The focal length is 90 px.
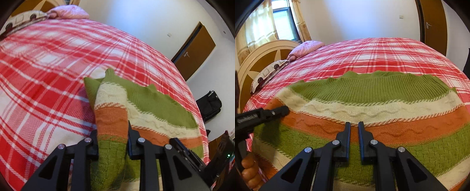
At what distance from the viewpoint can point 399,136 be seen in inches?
3.42

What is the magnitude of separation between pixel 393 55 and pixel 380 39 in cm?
67.6

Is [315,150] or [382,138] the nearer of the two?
[315,150]

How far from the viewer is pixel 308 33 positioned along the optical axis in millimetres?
1323

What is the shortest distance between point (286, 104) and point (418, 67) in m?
0.376

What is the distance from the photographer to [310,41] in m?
1.181

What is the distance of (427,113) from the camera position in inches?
3.78

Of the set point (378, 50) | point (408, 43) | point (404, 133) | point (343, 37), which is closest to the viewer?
point (404, 133)

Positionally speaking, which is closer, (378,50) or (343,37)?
(378,50)

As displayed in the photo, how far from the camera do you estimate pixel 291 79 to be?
1.275 feet

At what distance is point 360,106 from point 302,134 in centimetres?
9.9

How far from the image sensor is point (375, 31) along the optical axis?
1.473 metres

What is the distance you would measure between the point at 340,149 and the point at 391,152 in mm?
45

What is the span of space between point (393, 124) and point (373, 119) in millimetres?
27

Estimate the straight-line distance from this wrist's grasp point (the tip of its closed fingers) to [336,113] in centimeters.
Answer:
3.3

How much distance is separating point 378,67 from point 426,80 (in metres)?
0.148

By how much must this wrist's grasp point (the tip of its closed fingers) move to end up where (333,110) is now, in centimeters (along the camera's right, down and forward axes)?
(-3.2, -2.2, 1.1)

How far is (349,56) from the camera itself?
369 millimetres

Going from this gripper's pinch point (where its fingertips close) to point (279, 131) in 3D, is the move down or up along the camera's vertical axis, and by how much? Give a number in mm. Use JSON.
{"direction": "down", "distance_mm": 20}

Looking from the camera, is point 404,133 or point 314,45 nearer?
point 404,133

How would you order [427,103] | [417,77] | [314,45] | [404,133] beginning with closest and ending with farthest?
1. [404,133]
2. [427,103]
3. [417,77]
4. [314,45]

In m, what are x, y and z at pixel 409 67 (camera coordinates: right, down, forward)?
(0.177, -0.107, 0.228)

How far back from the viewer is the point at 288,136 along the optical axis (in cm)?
11.4

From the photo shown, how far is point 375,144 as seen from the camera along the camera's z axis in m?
0.075

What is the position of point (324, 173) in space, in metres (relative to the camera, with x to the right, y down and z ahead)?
(-0.018, 0.047, 0.042)

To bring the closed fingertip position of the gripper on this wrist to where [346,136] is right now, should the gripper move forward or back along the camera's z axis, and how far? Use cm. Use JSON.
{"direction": "back", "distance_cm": 4.0}

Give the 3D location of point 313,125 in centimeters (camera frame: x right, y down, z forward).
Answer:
(-6.1, 3.7, 12.3)
